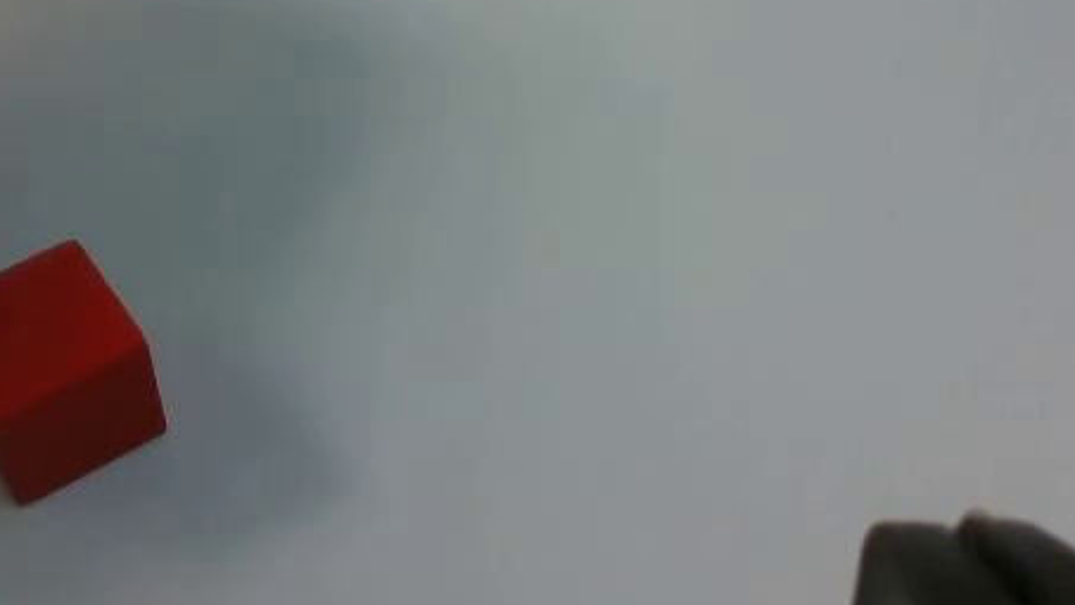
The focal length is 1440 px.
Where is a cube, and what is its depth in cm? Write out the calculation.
Position in the image: (43, 368)
Opposite edges: (0, 271), (103, 467)
Span in pixels = sqrt((103 - 0)**2 + (467 - 271)**2) = 221 px
Actual span ~ 6.8 cm
Depth = focal length * actual span / span in pixels = 1440 * 6.8 / 221 = 44.3 cm
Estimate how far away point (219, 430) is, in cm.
45.9
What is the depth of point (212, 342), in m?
0.481
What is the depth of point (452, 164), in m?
0.533
